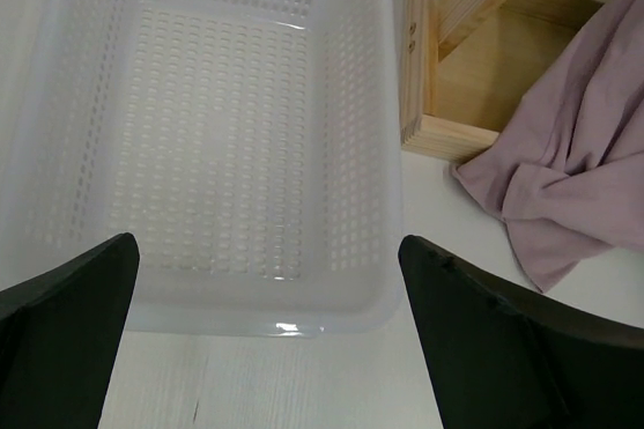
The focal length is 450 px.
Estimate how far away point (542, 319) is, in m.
0.078
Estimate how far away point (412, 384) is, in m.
0.394
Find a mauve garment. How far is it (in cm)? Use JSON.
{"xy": [562, 175], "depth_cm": 42.3}
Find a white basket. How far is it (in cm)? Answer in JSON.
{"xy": [211, 113], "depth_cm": 42.7}
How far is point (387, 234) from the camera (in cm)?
31.9
